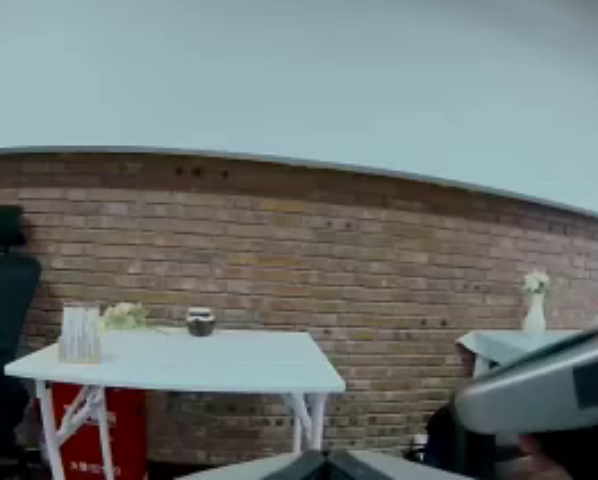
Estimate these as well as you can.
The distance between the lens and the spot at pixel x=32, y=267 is 4.0 feet.
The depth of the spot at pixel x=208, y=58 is 4.4 feet.
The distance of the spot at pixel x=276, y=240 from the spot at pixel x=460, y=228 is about 2.9 feet.
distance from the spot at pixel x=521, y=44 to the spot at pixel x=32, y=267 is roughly 8.3 feet
